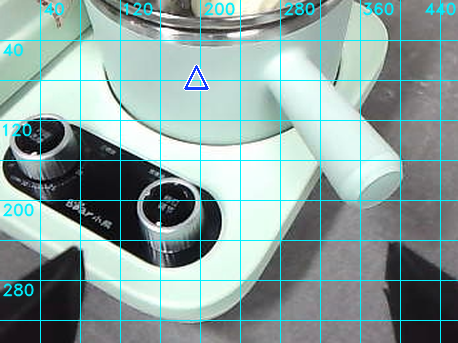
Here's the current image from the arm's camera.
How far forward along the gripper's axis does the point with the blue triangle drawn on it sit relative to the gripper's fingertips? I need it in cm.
18.2
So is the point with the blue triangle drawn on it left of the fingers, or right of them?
left
